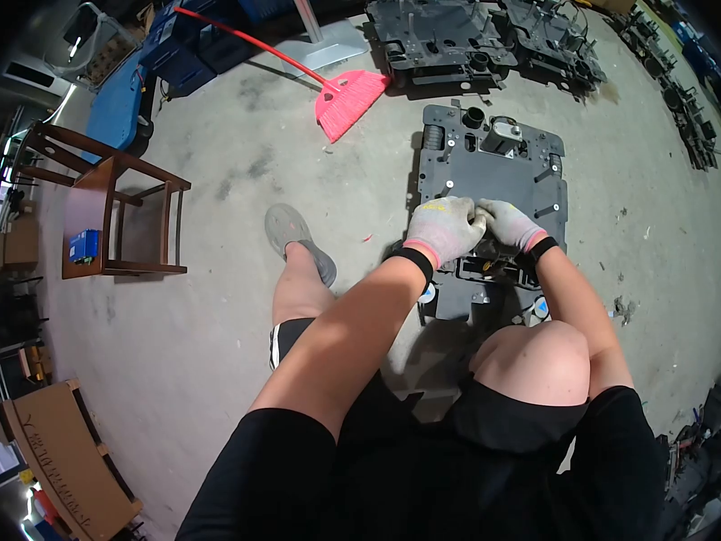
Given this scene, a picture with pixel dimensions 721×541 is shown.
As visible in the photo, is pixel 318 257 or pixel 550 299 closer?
pixel 550 299

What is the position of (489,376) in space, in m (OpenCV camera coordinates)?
(0.174, 0.142, 0.325)

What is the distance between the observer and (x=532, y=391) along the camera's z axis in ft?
0.815

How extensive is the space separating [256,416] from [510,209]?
1.652 ft

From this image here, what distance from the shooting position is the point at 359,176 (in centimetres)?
82.3

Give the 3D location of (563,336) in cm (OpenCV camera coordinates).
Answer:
(25.1, 7.7, 26.7)

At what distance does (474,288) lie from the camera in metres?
0.655

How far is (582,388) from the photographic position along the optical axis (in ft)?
0.758

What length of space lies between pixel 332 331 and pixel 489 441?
24.3 centimetres

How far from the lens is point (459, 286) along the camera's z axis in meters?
0.645

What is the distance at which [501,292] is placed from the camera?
2.166ft

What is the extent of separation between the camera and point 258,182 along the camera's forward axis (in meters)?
0.866

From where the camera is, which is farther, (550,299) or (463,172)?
(463,172)

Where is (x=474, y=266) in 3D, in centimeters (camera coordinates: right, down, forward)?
(28.5, -1.2, 65.4)

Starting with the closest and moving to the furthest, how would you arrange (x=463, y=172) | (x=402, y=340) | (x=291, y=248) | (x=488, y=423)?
(x=488, y=423), (x=463, y=172), (x=291, y=248), (x=402, y=340)

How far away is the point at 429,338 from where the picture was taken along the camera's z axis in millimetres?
800

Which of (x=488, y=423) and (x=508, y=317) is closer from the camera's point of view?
(x=488, y=423)

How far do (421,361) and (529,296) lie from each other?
0.377 meters

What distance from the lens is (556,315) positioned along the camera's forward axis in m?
0.367

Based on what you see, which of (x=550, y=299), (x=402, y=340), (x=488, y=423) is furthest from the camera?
(x=402, y=340)

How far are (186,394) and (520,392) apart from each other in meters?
1.150

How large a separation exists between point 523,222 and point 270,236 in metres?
0.680

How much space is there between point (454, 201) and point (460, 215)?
25 millimetres
